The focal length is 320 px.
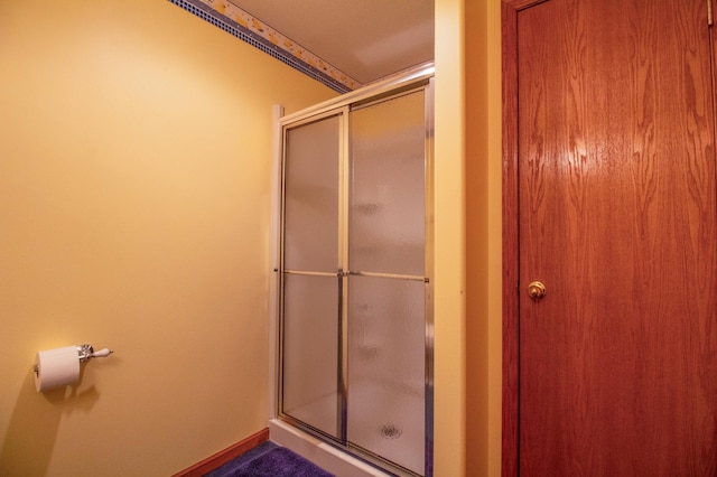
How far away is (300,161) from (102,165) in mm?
1007

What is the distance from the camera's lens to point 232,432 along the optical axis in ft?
6.06

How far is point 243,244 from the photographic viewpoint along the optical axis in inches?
76.2

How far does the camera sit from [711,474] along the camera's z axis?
37.4 inches

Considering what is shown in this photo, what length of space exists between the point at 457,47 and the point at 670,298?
1.10 metres

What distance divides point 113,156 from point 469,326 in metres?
1.70

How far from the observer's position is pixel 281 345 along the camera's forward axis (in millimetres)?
2045

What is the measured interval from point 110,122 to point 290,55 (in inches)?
49.4

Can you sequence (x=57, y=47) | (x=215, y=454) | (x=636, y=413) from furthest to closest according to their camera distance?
(x=215, y=454) > (x=57, y=47) > (x=636, y=413)

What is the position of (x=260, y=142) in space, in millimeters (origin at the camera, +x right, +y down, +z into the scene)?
(-624, -610, 2027)

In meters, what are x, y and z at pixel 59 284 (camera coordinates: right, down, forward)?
(-1.22, 0.19, 1.30)

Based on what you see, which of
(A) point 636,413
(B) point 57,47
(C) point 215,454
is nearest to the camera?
(A) point 636,413

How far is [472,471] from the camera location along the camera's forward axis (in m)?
1.22

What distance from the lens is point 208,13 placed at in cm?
177

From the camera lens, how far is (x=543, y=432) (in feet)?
3.92

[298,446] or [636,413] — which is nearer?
[636,413]

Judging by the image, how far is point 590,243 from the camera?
112cm

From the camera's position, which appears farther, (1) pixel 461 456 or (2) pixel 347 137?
(2) pixel 347 137

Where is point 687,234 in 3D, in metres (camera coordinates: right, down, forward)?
(1.01, -0.01, 0.98)

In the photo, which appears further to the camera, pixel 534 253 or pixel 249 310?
pixel 249 310

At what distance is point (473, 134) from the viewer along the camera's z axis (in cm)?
125

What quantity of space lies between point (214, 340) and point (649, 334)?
1.92 metres

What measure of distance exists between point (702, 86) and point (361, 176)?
129 centimetres
